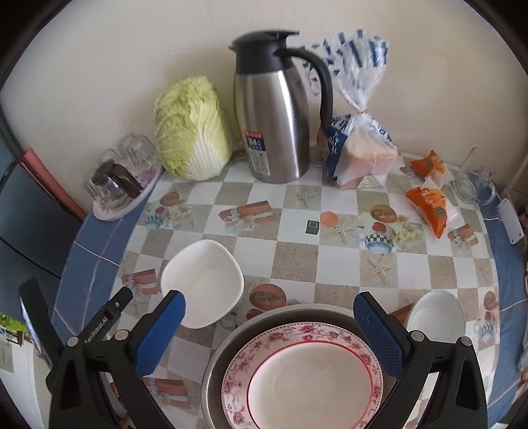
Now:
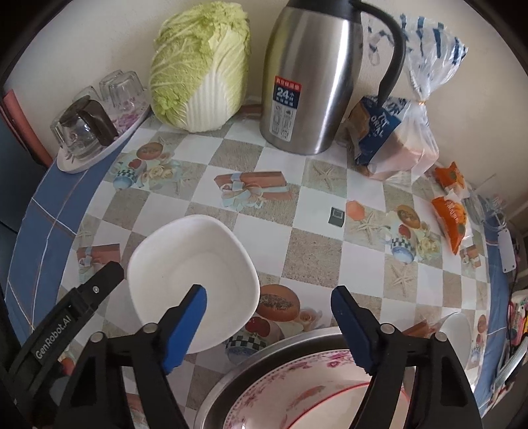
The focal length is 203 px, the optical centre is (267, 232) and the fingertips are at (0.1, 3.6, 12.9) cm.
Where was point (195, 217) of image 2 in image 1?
[201, 242]
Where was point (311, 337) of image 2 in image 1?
[277, 312]
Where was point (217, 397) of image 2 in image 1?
[216, 361]
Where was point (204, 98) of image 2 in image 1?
[200, 156]
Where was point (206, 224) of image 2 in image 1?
[209, 246]
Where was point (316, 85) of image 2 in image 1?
[276, 127]
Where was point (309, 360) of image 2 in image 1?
[283, 331]
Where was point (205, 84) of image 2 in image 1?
[197, 147]
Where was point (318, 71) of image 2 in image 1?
[274, 116]
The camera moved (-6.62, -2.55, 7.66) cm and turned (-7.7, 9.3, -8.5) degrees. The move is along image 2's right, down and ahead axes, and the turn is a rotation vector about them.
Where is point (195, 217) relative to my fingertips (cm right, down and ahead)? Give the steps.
Match in image 1: (201, 242)
Lens distortion: small
Corrected for the turn = (201, 242) rotated by (7.7, -9.3, 8.5) degrees = (163, 201)
Disparity in x = 163 - 195 = -32 px
Pixels from centre = 163 - 267 = -104 px
Depth = (focal length * move right - pixels from centre * move ahead) / disparity = (203 * (-6.62) - (-104) * 7.66) / (-32) = (-1343.86 - (-796.64)) / (-32) = -547.22 / (-32) = 17.1 cm
Right of the camera: about -6.4 cm
Down from the camera: about -1.3 cm
From the fingertips = (right, down, depth) - fingertips = (-6.4, -1.3, 17.1) - (0.1, 3.6, 12.9) = (-6.5, -4.9, 4.2) cm
Is that point where the fingertips would close? no
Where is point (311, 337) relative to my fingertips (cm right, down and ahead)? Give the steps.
Match in image 1: (277, 312)
Lens distortion: too large to triangulate
Depth by eye: about 14.3 cm
Right of the camera: about 3.5 cm
Down from the camera: about 8.4 cm
From the fingertips = (right, down, depth) - fingertips = (3.5, 8.4, 14.3) - (0.1, 3.6, 12.9) = (3.4, 4.8, 1.4) cm
Is that point where the fingertips would close? no
